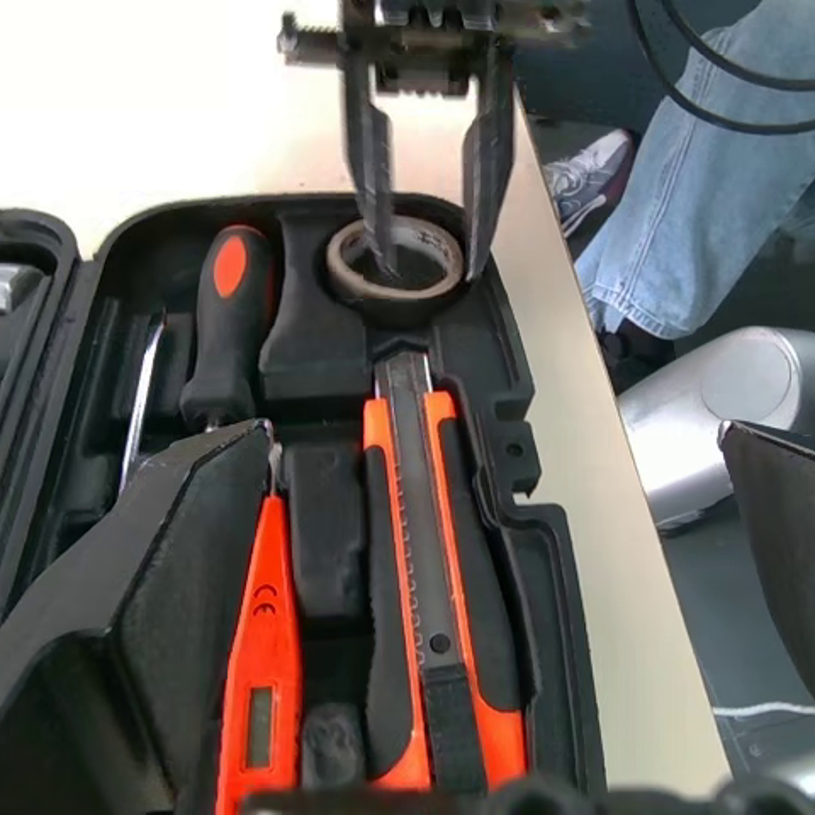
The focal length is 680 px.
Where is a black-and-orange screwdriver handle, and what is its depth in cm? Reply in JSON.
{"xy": [235, 306], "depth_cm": 22.7}
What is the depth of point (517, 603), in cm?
17.3
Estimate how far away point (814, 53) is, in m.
0.700
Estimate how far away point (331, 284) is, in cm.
23.8
